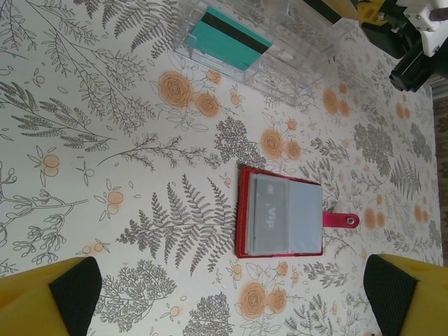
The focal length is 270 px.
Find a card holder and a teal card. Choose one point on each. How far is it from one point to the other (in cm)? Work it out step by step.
Card holder: pixel (280, 213), depth ~ 34.3 cm
Teal card: pixel (227, 38), depth ~ 29.6 cm
Gap across the image ~ 20.9 cm
Depth gap = 34.3 - 29.6 = 4.7 cm
Distance = sqrt(gap across the image**2 + depth gap**2) = sqrt(20.9**2 + 4.7**2) = 21.4 cm
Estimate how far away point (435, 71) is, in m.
0.239
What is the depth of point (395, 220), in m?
0.543
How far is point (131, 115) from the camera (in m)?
0.260
